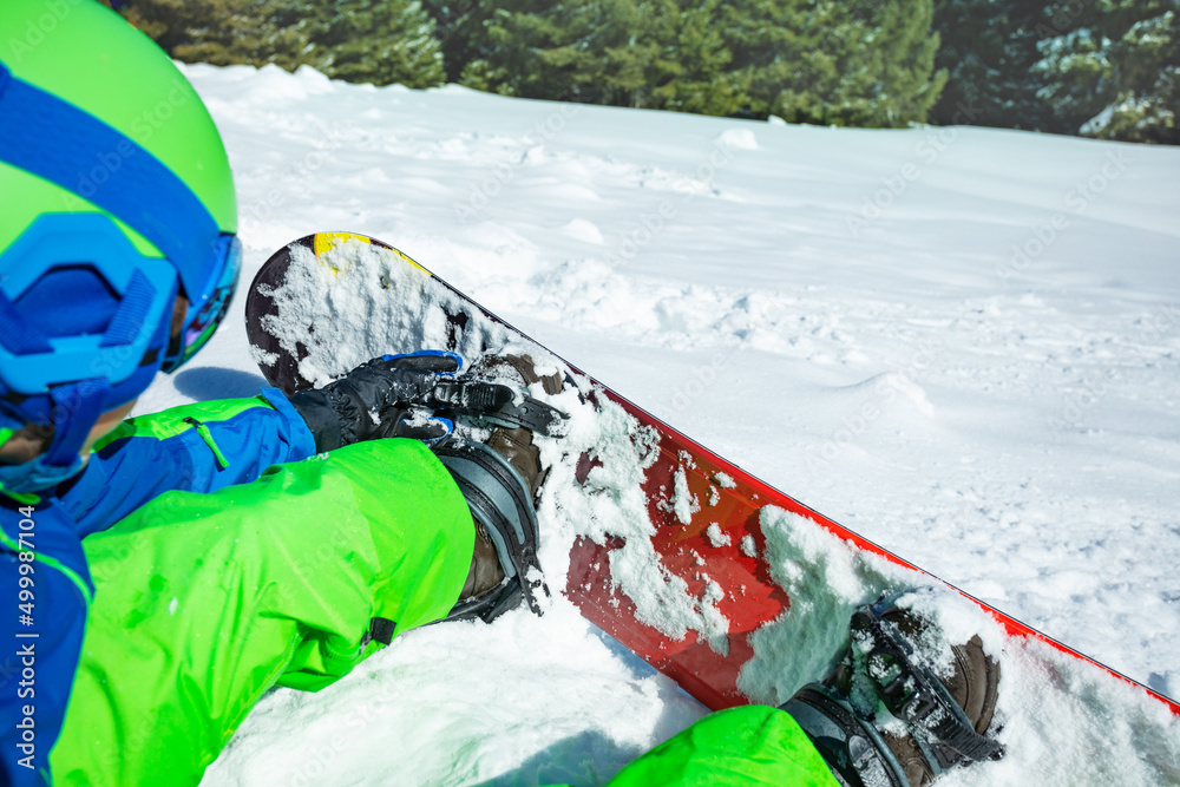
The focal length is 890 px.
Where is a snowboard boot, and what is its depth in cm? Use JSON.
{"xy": [502, 502], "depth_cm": 78.4}
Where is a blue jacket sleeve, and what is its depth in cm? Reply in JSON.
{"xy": [185, 454], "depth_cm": 72.6}
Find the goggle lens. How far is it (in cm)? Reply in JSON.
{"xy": [211, 305], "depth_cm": 53.7}
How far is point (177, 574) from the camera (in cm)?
54.1
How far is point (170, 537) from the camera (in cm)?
55.2
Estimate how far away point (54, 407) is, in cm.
45.4
